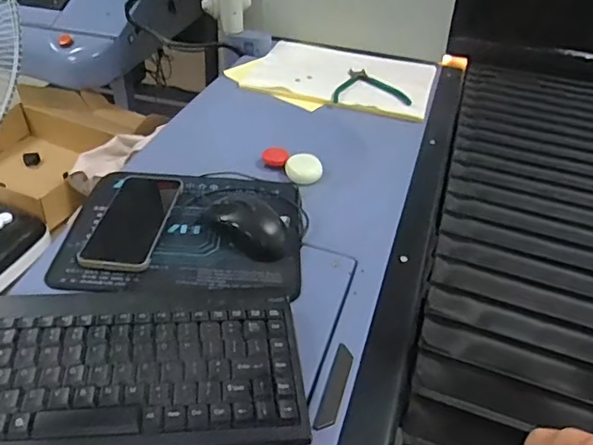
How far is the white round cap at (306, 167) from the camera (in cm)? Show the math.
Opposite edges: (284, 168), (323, 168)
Actual span ~ 5.4 cm
Span in the image = 323 - 284 = 39 px
Focal length ~ 530 px
Distance from the camera = focal length * actual span / span in the image = 530 * 5.4 / 39 = 73.4 cm
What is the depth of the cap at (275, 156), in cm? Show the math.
Opposite edges: (261, 155), (290, 155)
Actual span ~ 4.2 cm
Span in the image = 290 - 261 = 29 px
Distance from the camera = focal length * actual span / span in the image = 530 * 4.2 / 29 = 76.8 cm
